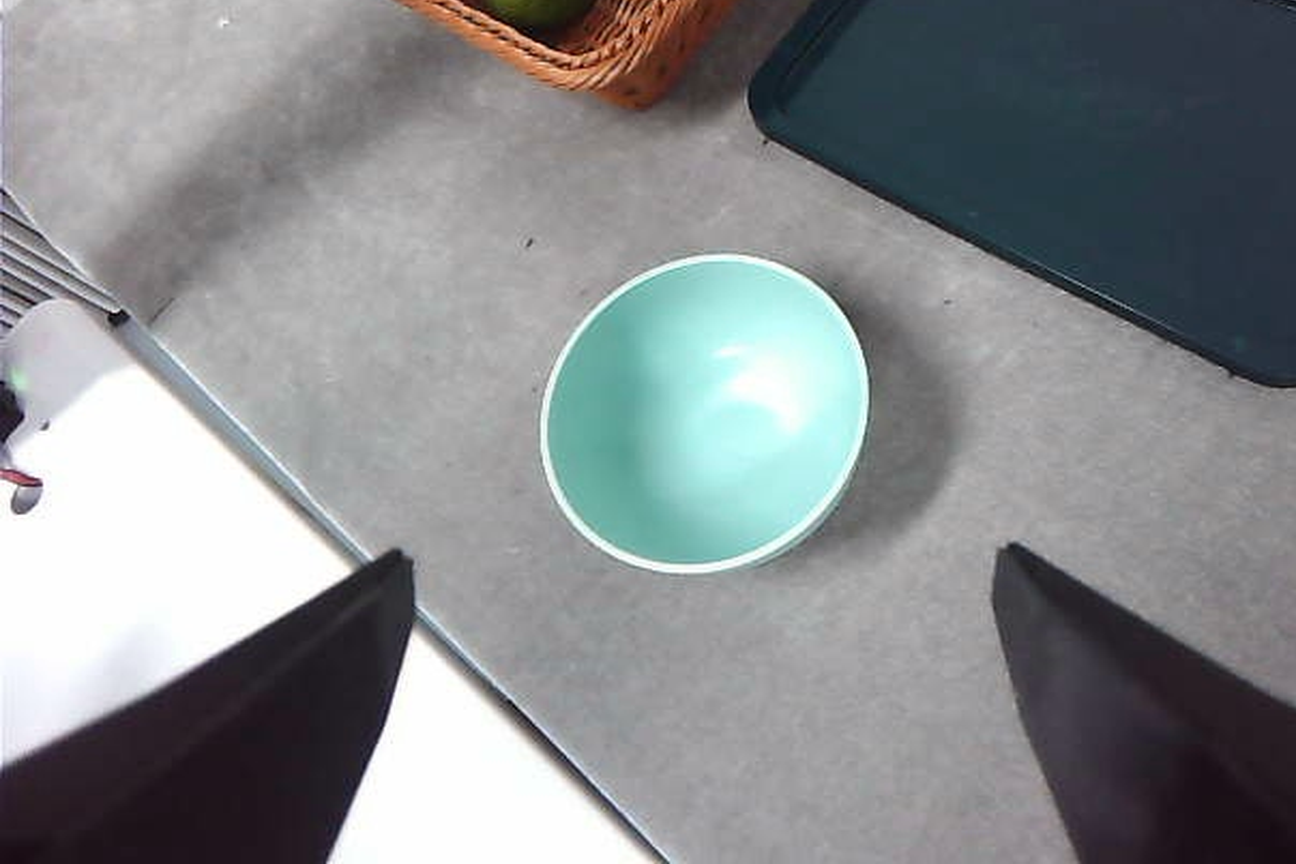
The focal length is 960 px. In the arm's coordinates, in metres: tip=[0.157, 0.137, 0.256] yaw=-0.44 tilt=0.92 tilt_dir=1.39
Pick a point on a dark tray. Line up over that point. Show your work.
Dark tray: at (1073, 116)
Spot straight below the gripper: (930, 767)
Offset right in the image ≈ 0.086 m
Offset up in the image ≈ 0.245 m
Image right, in the arm's axes = (cos(yaw), sin(yaw)) = (cos(-0.44), sin(-0.44)) = (0.905, -0.426)
Image up, in the arm's axes = (-sin(yaw), cos(yaw)) = (0.426, 0.905)
Move = offset right × image right + offset up × image up = 0.086 × (0.905, -0.426) + 0.245 × (0.426, 0.905) = (0.182, 0.185) m
Goal = tip + move = (0.157, 0.137) + (0.182, 0.185) = (0.339, 0.322) m
Distance to move = √(0.182² + 0.185²) = 0.260 m
Lined up before the move (within 0.02 m)? 0.260 ≥ 0.02, so no
